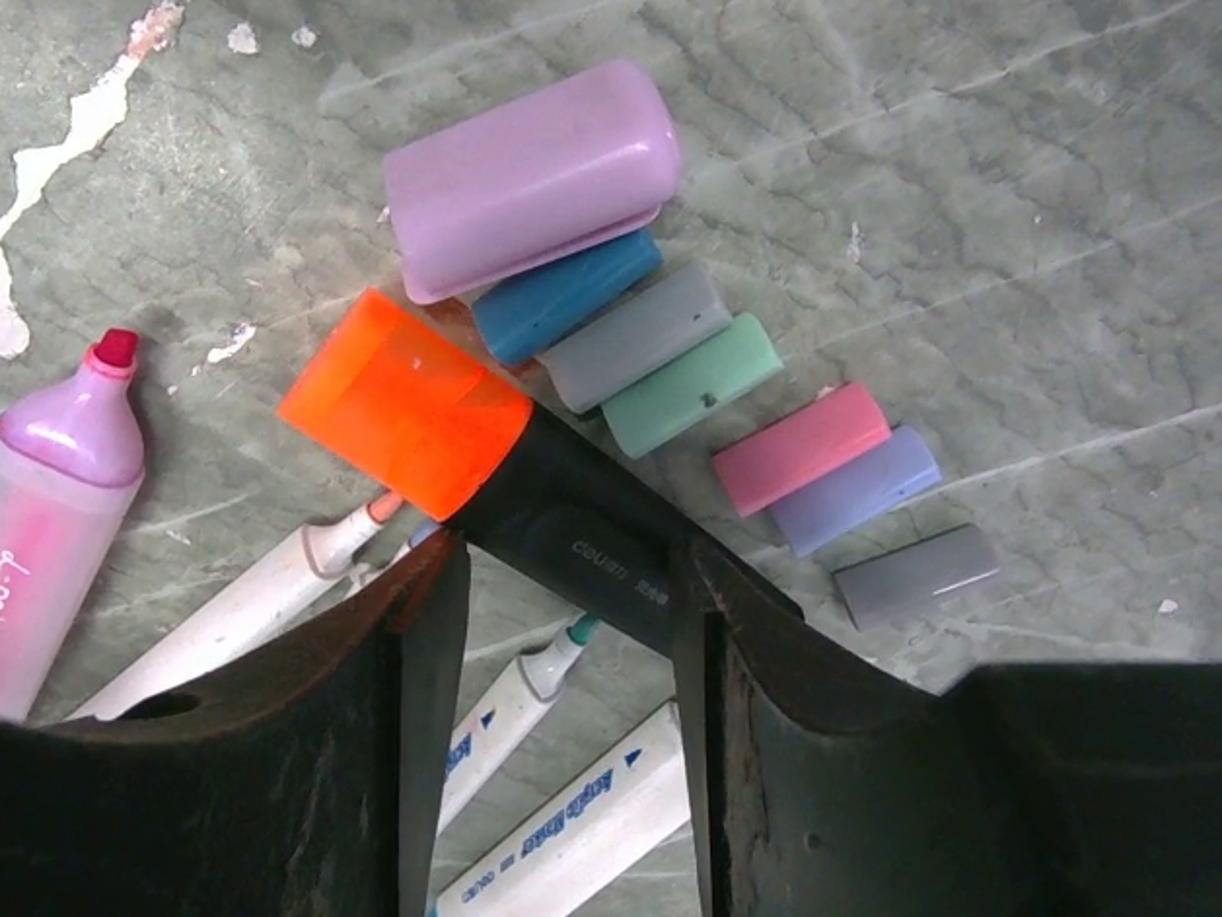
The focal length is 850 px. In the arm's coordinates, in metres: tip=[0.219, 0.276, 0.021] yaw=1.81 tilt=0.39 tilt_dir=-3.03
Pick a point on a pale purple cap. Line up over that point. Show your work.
Pale purple cap: at (534, 178)
Where the gripper would land: (568, 551)
Gap right in the picture ≈ -0.003 m
Gap up in the picture ≈ 0.065 m
Picture right, in the arm's axes = (cos(yaw), sin(yaw)) = (cos(1.81), sin(1.81)) = (-0.237, 0.972)
Picture up, in the arm's axes = (-sin(yaw), cos(yaw)) = (-0.972, -0.237)
Move = gap right × picture right + gap up × picture up = -0.003 × (-0.237, 0.972) + 0.065 × (-0.972, -0.237) = (-0.062, -0.018) m
New position = tip + move = (0.219, 0.276) + (-0.062, -0.018) = (0.157, 0.258) m
Length of the move = √((-0.062)² + (-0.018)²) = 0.065 m
Lined up already (within 0.02 m)? 0.065 ≥ 0.02, so no
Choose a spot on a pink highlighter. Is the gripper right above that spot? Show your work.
Pink highlighter: at (24, 538)
Where the gripper would land: (568, 551)
Gap right in the picture ≈ -0.091 m
Gap up in the picture ≈ 0.007 m
Picture right, in the arm's axes = (cos(yaw), sin(yaw)) = (cos(1.81), sin(1.81)) = (-0.237, 0.972)
Picture up, in the arm's axes = (-sin(yaw), cos(yaw)) = (-0.972, -0.237)
Move = gap right × picture right + gap up × picture up = -0.091 × (-0.237, 0.972) + 0.007 × (-0.972, -0.237) = (0.015, -0.090) m
New position = tip + move = (0.219, 0.276) + (0.015, -0.090) = (0.234, 0.186) m
Length of the move = √(0.015² + (-0.090)²) = 0.091 m
Lined up (within 0.02 m)? 0.091 ≥ 0.02, so no
